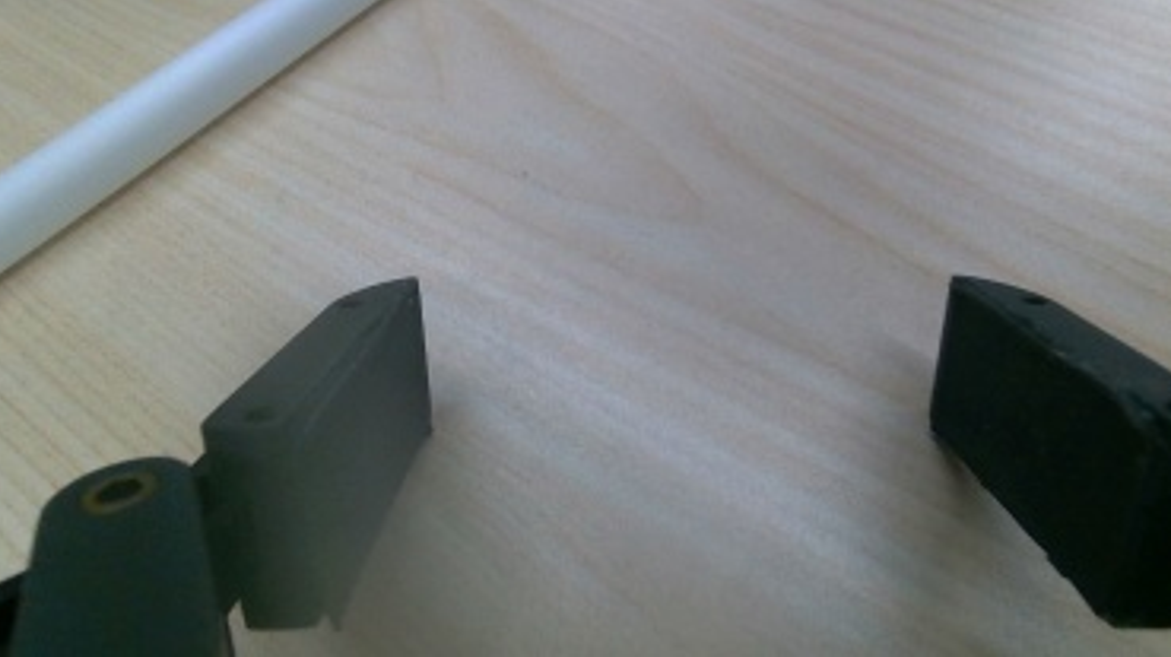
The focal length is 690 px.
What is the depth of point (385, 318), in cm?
7.9
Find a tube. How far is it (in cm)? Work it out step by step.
Pixel: (220, 71)
Endpoints: (198, 45), (238, 102)
Size in the image = √((238 − 198)² + (102 − 45)²) = 70 px
Actual size ≈ 1.3 cm
Depth = focal length × actual size / size in the image = 690 × 1.3 / 70 = 12.8 cm
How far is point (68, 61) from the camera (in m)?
0.142
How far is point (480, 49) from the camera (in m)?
0.143
